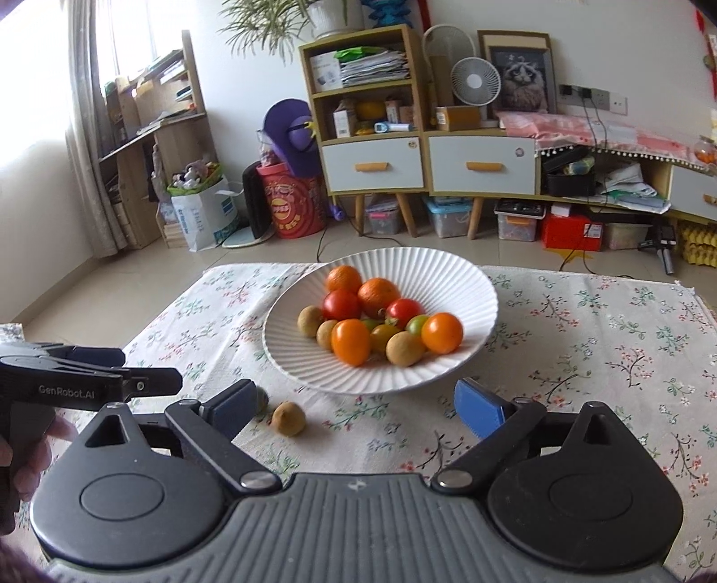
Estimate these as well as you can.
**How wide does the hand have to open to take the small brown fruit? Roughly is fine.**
3 cm

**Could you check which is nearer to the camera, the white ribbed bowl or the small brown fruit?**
The small brown fruit

